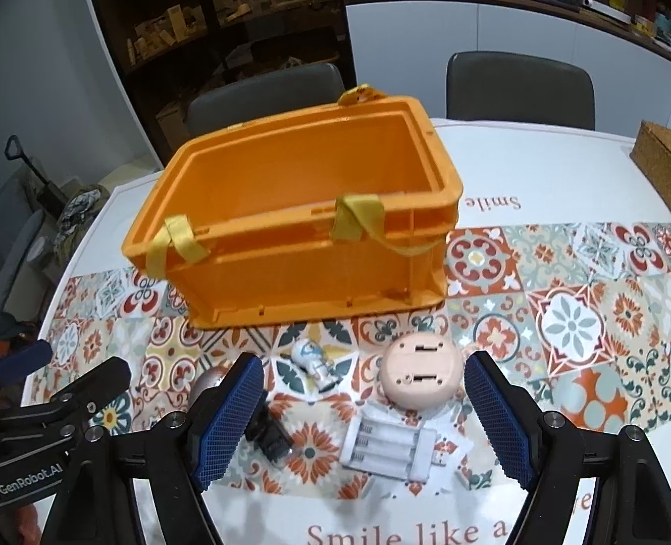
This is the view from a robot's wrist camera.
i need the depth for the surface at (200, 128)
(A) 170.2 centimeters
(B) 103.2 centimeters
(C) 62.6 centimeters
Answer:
(C)
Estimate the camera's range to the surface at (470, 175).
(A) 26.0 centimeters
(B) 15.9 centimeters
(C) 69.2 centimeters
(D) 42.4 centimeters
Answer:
(D)
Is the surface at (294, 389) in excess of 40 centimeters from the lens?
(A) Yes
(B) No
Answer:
(B)
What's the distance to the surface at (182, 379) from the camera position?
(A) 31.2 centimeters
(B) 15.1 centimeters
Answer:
(A)
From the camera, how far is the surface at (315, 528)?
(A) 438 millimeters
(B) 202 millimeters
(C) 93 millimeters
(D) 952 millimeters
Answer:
(B)
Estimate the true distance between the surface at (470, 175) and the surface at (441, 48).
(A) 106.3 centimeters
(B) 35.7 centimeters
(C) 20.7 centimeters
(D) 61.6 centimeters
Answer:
(D)
